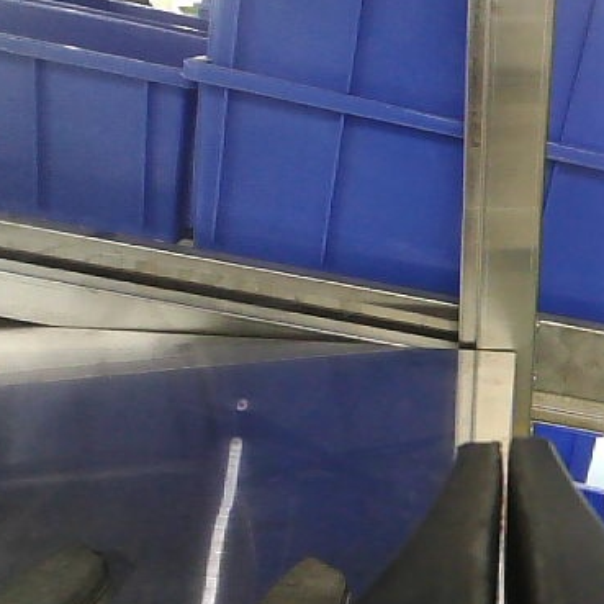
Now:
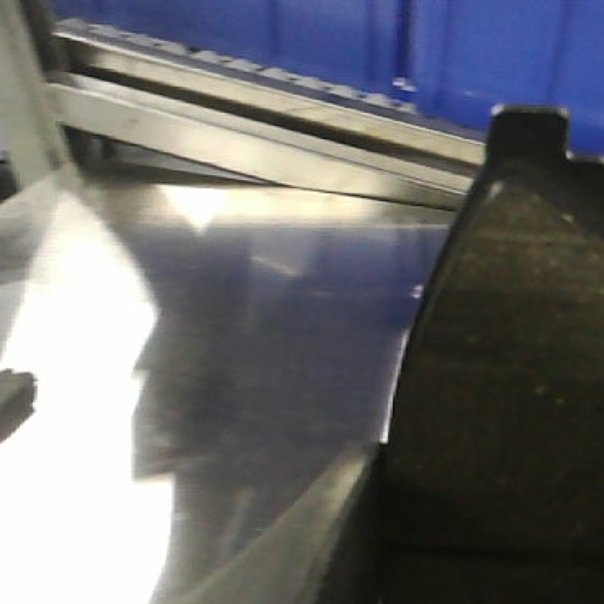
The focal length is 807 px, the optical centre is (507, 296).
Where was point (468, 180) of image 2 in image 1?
[250, 306]
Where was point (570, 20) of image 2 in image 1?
[347, 152]
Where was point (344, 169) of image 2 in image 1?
[112, 302]
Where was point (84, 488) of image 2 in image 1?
out of view
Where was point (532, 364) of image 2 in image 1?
moved
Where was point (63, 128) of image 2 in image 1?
out of view
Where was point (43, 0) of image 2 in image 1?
out of view
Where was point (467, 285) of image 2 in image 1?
moved
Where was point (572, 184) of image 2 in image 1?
moved
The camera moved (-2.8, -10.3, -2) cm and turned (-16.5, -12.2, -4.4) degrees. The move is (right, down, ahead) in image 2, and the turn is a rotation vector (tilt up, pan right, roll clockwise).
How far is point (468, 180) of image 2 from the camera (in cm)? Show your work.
Match in image 1: (250, 306)
Lens distortion: small
With the camera's turn undone = (250, 306) rotated by (16.5, 12.2, 4.4) degrees = (433, 58)
Parallax in y = 58 - 180 = -122 px
Pixels from centre = 58 - 296 = -238 px
Depth = (focal length × move down - pixels from centre × move ahead) / parallax = (807 × (-10.3) - (-238) × (-2)) / (-122) = (-8312.1 - 476) / (-122) = -8788.1 / (-122) = 72.0 cm
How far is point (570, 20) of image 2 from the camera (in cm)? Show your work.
Match in image 1: (347, 152)
Lens distortion: small
With the camera's turn undone = (347, 152) rotated by (16.5, 12.2, 4.4) degrees = (537, -110)
Parallax in y = -110 - 20 = -130 px
Pixels from centre = -110 - 296 = -406 px
Depth = (focal length × move down - pixels from centre × move ahead) / parallax = (807 × (-10.3) - (-406) × (-2)) / (-130) = (-8312.1 - 812) / (-130) = -9124.1 / (-130) = 70.2 cm
